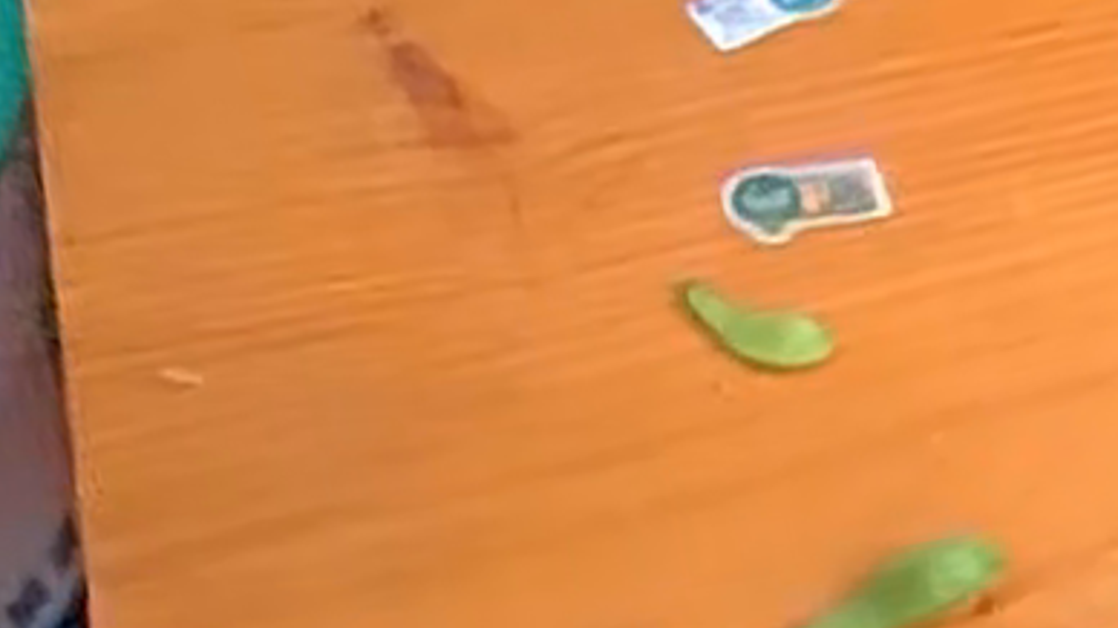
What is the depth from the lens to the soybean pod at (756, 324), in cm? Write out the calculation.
Opposite edges: (678, 301), (833, 348)
Physical size across the line of sight ≈ 3.3 cm
Size in the image = √((833 − 678)² + (348 − 301)²) = 162 px
Focal length ≈ 2150 px
Distance = focal length × physical size / size in the image = 2150 × 3.3 / 162 = 43.8 cm
